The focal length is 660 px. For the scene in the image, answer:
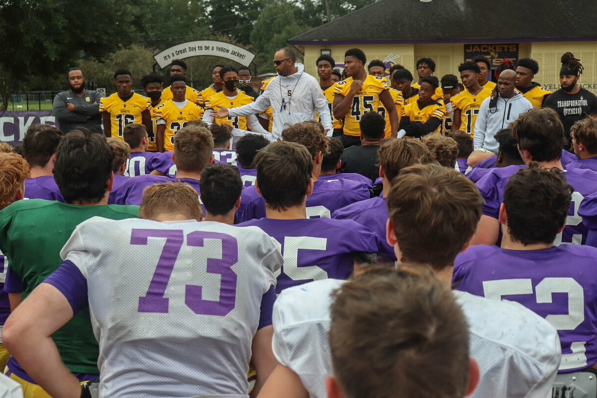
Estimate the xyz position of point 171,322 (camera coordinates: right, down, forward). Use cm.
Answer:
(-45, 44, 235)

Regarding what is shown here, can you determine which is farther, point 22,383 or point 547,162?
point 547,162

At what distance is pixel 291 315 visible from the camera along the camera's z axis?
1889 millimetres

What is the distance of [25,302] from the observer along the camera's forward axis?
7.64ft

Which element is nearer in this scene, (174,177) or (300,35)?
(174,177)

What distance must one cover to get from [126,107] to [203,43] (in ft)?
28.7

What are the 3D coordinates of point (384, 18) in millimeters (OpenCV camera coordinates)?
(3839, -8078, 29481)

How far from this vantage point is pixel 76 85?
10.7 metres

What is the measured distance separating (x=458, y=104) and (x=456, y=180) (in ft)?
26.8

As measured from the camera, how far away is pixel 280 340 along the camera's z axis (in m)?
1.88

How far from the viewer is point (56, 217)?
2.96m

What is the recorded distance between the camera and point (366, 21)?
29327mm

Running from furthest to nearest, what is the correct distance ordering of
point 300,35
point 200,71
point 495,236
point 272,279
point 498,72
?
point 200,71
point 300,35
point 498,72
point 495,236
point 272,279

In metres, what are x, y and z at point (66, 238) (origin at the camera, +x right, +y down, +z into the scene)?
(-1.03, 0.18, 2.92)

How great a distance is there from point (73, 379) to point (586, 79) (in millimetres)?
29643

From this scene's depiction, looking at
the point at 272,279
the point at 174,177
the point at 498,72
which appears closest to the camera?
the point at 272,279

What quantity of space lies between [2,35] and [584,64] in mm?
23665

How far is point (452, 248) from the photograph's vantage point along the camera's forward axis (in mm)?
2270

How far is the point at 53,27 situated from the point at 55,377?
25.1 metres

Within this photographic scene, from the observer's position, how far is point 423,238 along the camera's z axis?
2271 millimetres

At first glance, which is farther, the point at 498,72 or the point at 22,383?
the point at 498,72

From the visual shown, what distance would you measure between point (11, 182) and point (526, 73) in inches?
302

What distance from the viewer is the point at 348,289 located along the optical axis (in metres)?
1.46
